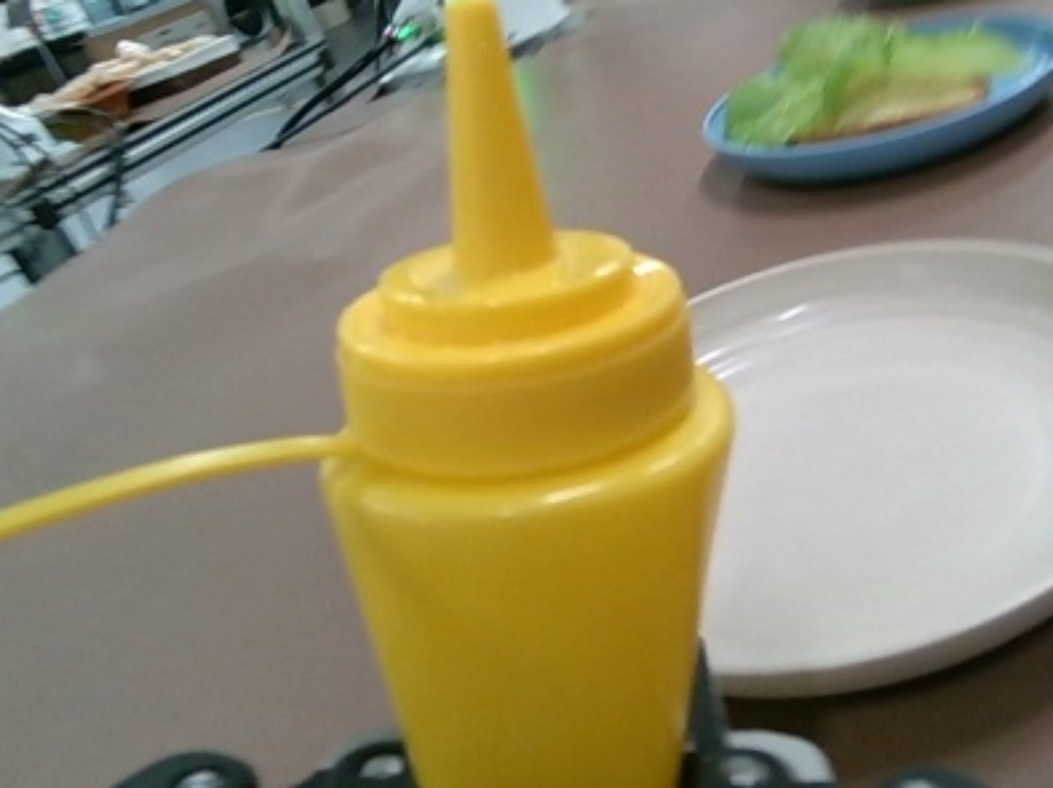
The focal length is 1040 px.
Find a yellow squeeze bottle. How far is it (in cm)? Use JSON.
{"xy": [525, 490], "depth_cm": 8.7}
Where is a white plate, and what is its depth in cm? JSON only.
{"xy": [966, 410], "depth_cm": 30.9}
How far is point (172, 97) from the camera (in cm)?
193.6
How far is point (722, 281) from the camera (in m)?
0.457
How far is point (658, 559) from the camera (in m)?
0.092
